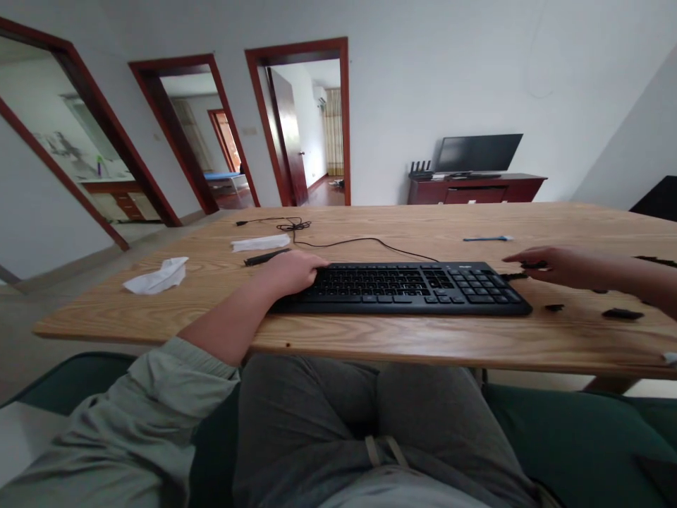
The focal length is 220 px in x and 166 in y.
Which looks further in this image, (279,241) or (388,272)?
(279,241)

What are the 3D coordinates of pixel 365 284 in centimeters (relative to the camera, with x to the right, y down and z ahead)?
(4.6, 7.0, 37.7)

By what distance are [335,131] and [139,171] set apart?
4921 mm

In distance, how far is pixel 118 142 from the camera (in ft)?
6.167

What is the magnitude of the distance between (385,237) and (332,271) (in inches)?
9.75

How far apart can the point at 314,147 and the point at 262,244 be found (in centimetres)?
524.8

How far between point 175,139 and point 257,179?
91.7 cm

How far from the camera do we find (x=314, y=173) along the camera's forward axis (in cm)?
475.5

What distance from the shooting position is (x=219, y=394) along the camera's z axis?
9.01 inches

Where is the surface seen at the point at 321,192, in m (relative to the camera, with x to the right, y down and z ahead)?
(-0.406, -1.894, 5.046)

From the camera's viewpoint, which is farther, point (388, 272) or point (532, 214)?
point (532, 214)

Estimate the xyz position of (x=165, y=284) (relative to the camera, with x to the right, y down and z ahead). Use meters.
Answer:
(-0.339, 0.078, 0.416)

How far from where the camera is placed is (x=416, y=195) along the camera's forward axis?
2344 mm

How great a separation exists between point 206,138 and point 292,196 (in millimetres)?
4289

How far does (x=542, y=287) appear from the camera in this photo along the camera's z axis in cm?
36.9

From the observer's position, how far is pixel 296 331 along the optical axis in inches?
12.00

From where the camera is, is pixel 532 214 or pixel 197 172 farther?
pixel 197 172

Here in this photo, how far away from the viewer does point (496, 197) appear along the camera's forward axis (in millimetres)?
2206

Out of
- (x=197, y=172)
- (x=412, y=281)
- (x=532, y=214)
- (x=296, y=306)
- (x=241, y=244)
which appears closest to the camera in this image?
(x=296, y=306)

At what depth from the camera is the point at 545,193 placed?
217.6 centimetres

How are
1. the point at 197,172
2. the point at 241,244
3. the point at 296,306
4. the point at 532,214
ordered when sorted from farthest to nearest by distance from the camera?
1. the point at 197,172
2. the point at 532,214
3. the point at 241,244
4. the point at 296,306

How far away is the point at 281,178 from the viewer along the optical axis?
8.649ft

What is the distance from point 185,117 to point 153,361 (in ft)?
23.920
